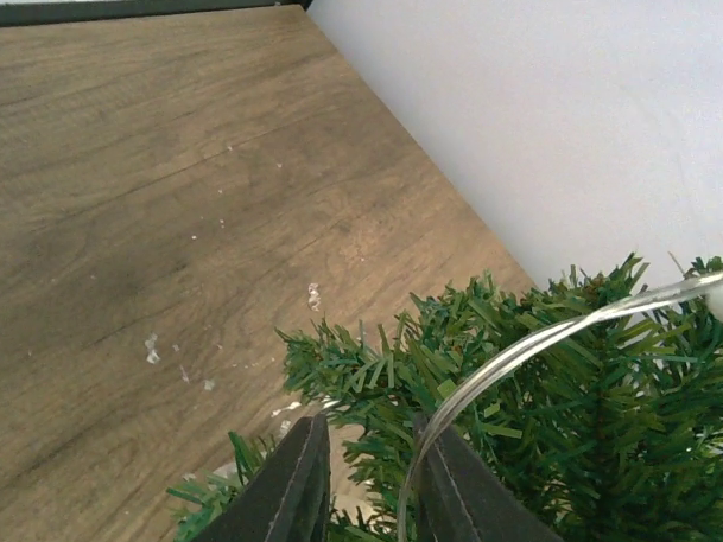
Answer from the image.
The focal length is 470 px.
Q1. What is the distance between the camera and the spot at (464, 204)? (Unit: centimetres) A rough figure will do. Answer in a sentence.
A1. The range from the camera to the spot at (464, 204) is 69 centimetres.

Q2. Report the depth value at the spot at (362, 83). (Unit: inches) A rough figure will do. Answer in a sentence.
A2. The camera is separated from the spot at (362, 83) by 27 inches.

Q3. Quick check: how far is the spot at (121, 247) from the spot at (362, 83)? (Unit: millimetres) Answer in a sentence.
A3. The distance from the spot at (121, 247) to the spot at (362, 83) is 457 millimetres.

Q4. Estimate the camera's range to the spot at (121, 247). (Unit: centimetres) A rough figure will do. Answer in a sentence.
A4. From the viewpoint of this photo, the spot at (121, 247) is 35 centimetres away.

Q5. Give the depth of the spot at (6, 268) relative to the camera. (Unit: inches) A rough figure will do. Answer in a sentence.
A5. The camera sees the spot at (6, 268) at a depth of 12 inches.

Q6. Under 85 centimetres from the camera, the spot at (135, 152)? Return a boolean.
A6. true

